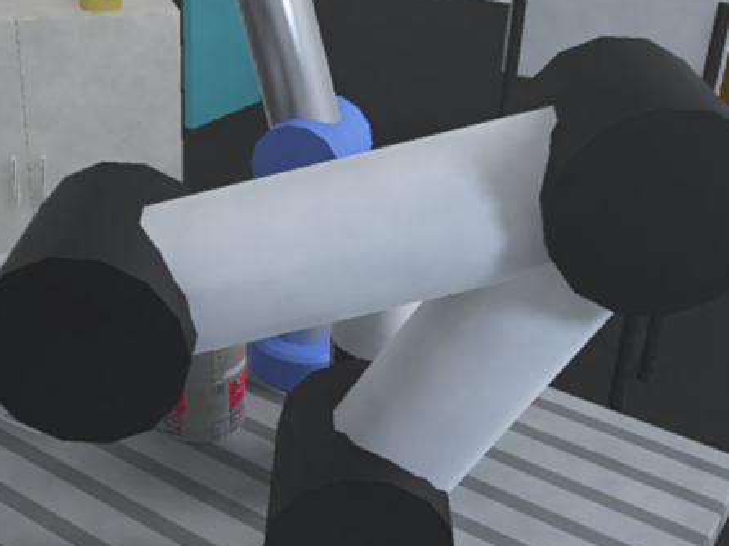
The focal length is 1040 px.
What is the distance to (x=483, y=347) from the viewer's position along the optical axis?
18.64 inches

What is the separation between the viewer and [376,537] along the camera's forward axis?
1.651 feet

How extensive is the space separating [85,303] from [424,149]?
15.7 cm

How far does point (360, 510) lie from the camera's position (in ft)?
1.626

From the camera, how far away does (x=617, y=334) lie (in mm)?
2465

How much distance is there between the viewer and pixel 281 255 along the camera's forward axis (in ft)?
1.437

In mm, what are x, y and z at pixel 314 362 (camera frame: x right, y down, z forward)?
(-38, 67, 787)

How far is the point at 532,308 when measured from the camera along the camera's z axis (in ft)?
1.518

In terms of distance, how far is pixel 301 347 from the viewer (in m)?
0.798

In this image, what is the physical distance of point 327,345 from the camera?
0.803 metres

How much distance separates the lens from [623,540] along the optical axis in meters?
0.687

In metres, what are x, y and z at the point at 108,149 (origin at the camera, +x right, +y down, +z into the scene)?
(-0.561, -0.270, 2.255)

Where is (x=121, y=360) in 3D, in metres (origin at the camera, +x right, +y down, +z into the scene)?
(-0.102, 0.037, 0.434)
